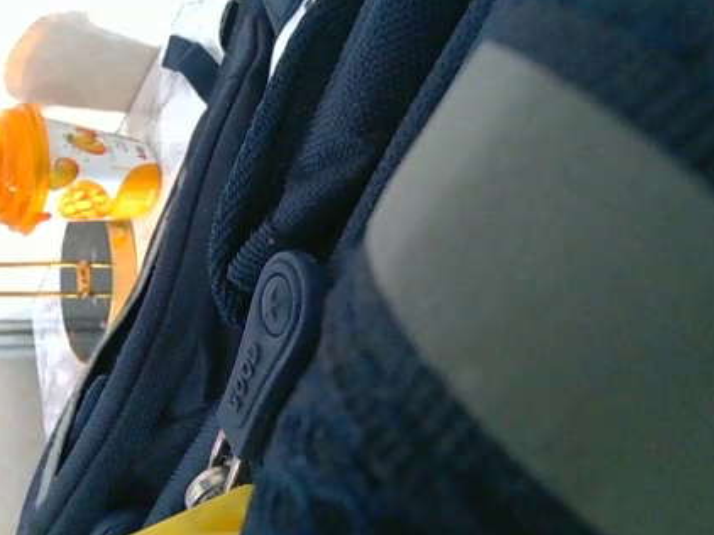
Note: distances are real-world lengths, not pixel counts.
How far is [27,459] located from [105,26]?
0.56m

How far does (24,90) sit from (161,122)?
0.11 m

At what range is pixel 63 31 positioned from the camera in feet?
1.54

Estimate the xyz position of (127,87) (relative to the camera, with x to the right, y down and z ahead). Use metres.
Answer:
(-0.192, -0.151, 0.542)

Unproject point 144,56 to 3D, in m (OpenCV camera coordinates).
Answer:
(-0.170, -0.169, 0.520)

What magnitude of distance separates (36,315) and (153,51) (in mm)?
429

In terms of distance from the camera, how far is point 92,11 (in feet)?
1.52

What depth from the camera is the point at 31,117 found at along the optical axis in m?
0.46

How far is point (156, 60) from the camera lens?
51.9 centimetres

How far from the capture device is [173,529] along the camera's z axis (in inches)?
2.99

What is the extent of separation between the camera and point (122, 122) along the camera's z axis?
571 millimetres

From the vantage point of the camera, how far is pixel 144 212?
51.9 cm

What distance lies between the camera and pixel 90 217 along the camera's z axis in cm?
49.4

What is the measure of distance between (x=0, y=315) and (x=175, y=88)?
496 mm

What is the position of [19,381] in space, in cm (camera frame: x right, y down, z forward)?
(-44.1, 14.9, 82.8)

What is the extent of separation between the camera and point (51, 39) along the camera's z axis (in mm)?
471
